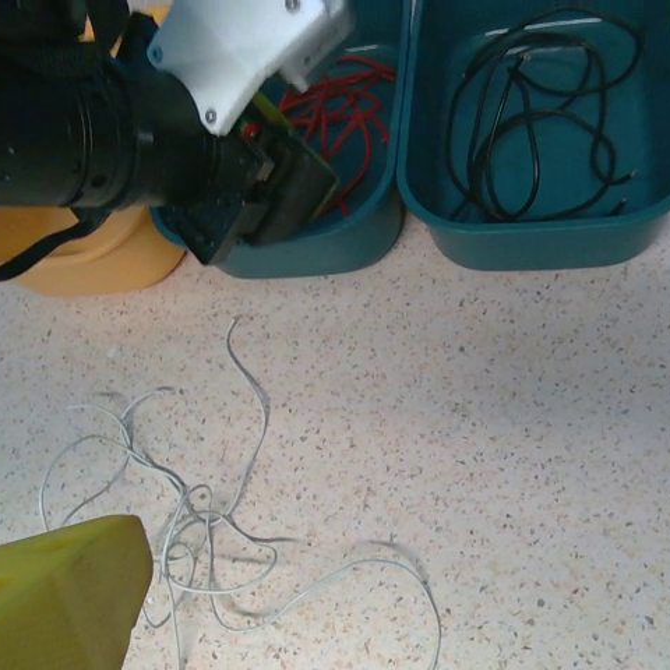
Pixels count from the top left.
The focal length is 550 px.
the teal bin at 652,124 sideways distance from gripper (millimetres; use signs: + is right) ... 154
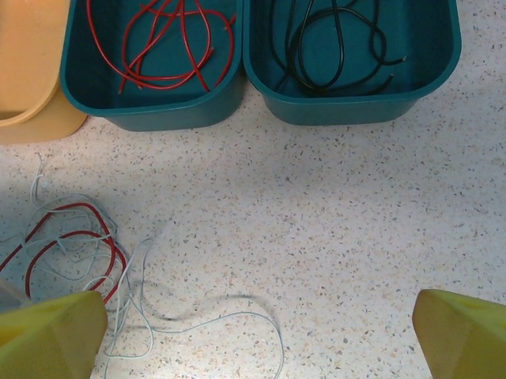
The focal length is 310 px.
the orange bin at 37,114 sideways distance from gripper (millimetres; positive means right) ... -195
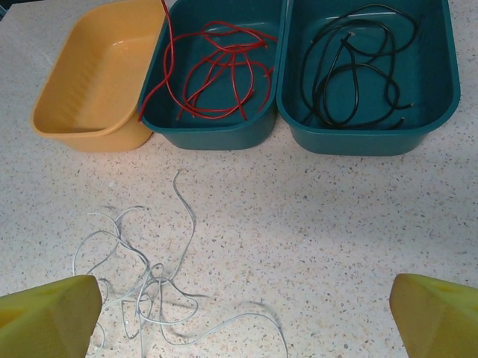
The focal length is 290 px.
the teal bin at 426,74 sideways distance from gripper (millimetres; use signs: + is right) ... 203
